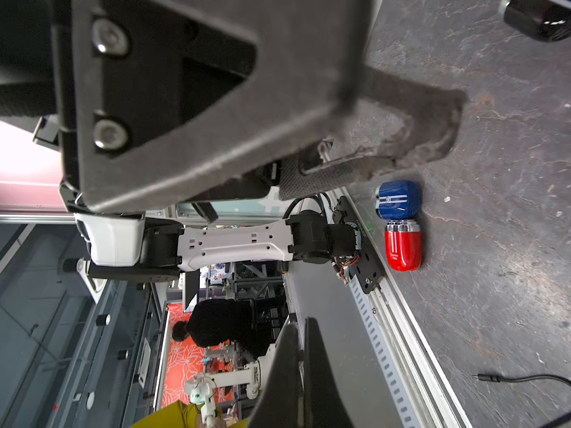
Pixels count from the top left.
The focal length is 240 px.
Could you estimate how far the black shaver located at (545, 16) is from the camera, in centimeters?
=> The camera is 18.3 cm from the black shaver located at (545, 16).
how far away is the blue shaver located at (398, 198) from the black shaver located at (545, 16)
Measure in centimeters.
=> They're about 21.3 cm apart.
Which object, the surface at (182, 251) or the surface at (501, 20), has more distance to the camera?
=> The surface at (182, 251) is further.
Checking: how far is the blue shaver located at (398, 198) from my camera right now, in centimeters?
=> The depth is 34.3 cm.
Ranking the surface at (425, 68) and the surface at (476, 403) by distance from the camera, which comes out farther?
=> Looks like the surface at (425, 68).
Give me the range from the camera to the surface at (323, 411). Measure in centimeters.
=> That's 6.2 cm.
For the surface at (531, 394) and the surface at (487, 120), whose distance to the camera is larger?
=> The surface at (487, 120), I'd say.
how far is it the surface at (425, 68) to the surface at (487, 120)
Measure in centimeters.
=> I get 13.2 cm.
